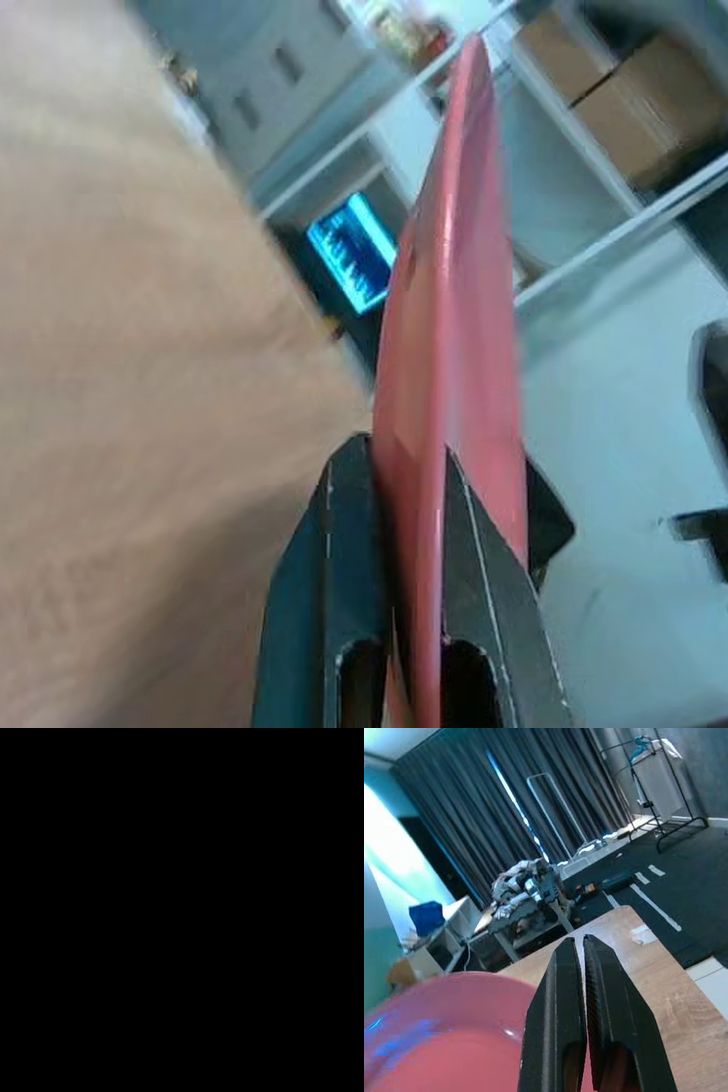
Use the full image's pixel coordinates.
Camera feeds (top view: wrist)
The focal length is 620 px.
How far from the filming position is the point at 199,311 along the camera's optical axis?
0.265 meters

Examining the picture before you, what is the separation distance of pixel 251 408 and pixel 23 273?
0.099m

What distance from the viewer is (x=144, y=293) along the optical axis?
0.794 ft

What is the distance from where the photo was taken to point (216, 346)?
0.846 ft

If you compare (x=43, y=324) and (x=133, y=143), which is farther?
(x=133, y=143)

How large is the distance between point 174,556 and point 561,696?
0.448 feet

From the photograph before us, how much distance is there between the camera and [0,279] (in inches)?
7.45

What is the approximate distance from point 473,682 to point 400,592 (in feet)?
0.040

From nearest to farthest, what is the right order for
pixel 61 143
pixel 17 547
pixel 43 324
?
pixel 17 547 < pixel 43 324 < pixel 61 143

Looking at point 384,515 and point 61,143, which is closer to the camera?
point 384,515

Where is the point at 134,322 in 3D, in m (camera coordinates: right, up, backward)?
(-0.086, 0.016, -0.226)

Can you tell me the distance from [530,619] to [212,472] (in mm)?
156

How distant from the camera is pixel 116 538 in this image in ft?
0.537

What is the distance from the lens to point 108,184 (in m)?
0.269

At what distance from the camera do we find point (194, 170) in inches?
14.09

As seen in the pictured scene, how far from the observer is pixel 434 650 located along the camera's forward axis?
65 millimetres

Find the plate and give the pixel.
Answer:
(448, 349)

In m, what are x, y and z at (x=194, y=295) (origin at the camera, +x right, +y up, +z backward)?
(-0.076, 0.031, -0.271)
